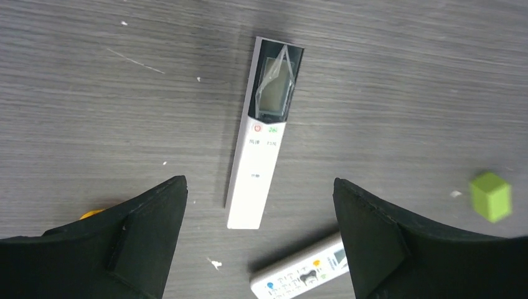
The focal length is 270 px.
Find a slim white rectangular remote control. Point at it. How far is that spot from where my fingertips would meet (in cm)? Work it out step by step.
Where the fingertips would meet: pixel (258, 183), depth ≈ 14.9 cm
Slim white rectangular remote control: pixel (278, 56), depth ≈ 17.1 cm
Ahead = object depth - fingertip depth = 17.1 - 14.9 = 2.2 cm
Right of the fingertips ≈ 1.2 cm
Down from the fingertips ≈ -7.8 cm
Total distance = sqrt(ahead^2 + right^2 + down^2) = sqrt(2.2^2 + 1.2^2 + (-7.8)^2) = 8.2 cm
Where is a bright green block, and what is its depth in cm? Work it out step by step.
Location: (490, 187)
Edge pixels: (490, 172), (490, 221)
Apparent size = 221 - 172 = 49 px
True size ≈ 5.6 cm
Distance = focal length * true size / apparent size = 270 * 5.6 / 49 = 30.9 cm
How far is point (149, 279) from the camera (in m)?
0.10
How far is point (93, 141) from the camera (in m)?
0.20
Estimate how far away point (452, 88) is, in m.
0.24
